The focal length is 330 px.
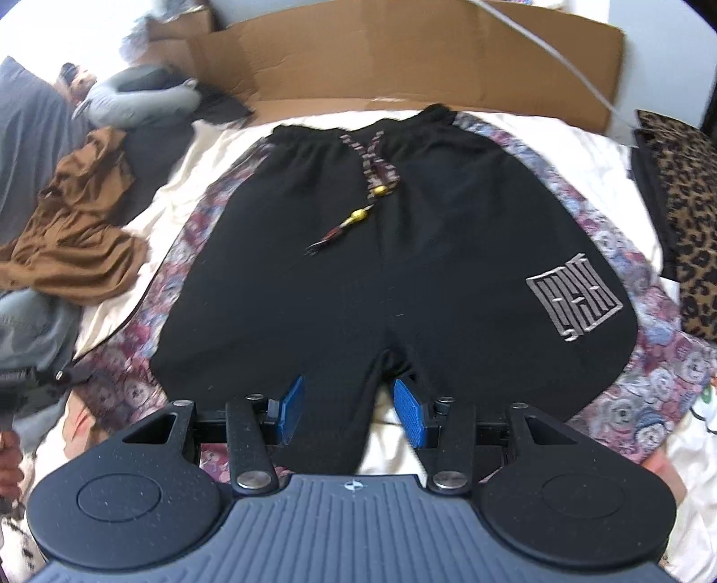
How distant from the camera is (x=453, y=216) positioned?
35.1 centimetres

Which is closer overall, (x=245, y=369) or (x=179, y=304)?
(x=245, y=369)

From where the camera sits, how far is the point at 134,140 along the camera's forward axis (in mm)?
483

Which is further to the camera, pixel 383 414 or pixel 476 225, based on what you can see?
pixel 476 225

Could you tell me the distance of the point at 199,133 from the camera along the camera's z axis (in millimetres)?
530

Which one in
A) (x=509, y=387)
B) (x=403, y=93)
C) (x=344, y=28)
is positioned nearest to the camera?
(x=509, y=387)

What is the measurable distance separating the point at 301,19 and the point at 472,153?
1.414ft

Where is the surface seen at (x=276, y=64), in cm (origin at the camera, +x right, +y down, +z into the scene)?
(-17.1, -51.8, 57.5)

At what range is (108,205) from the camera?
46.4 cm

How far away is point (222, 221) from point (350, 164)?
0.192 metres

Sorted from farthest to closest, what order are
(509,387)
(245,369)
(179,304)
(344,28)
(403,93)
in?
1. (403,93)
2. (344,28)
3. (179,304)
4. (245,369)
5. (509,387)

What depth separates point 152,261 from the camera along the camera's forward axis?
0.441 m

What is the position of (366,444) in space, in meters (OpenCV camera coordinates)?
(0.009, 0.121, 0.266)

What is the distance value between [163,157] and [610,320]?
28.23 inches

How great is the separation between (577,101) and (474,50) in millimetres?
190

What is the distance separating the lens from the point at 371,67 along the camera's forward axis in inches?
20.18

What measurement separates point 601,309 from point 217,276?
0.438 meters

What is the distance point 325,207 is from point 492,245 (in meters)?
0.198

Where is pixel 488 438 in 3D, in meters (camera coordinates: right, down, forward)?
(0.036, 0.037, 0.079)

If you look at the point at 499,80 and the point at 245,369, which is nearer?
the point at 245,369

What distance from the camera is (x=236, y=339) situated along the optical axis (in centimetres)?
33.6

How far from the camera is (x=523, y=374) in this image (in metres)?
0.264

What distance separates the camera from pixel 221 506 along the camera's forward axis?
0.046m
